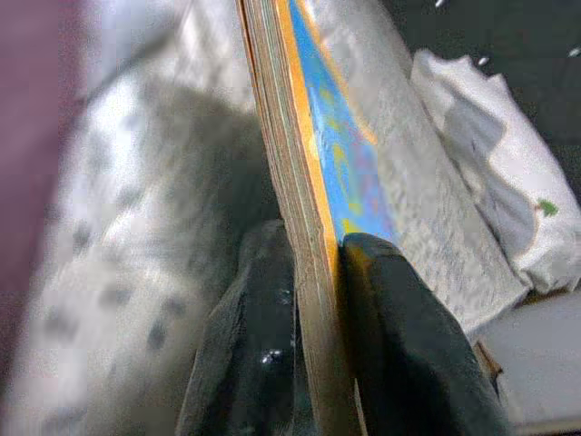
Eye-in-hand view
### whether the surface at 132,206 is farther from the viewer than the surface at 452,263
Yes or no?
no

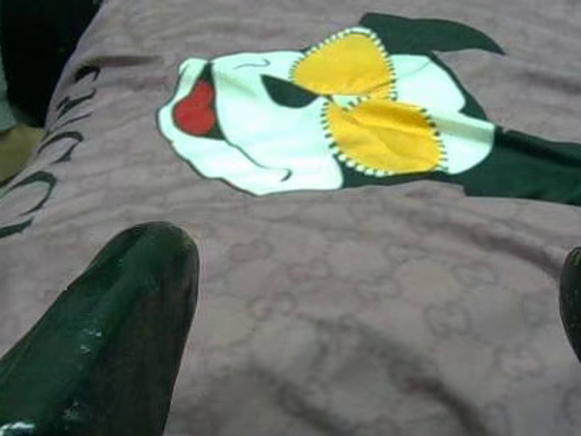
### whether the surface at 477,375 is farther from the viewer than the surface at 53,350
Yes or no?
yes

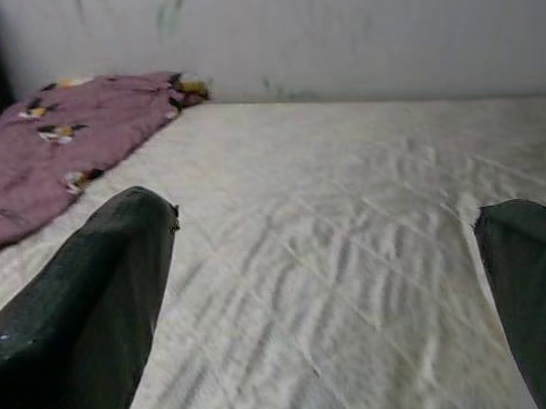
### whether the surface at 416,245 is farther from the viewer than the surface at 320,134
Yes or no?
no

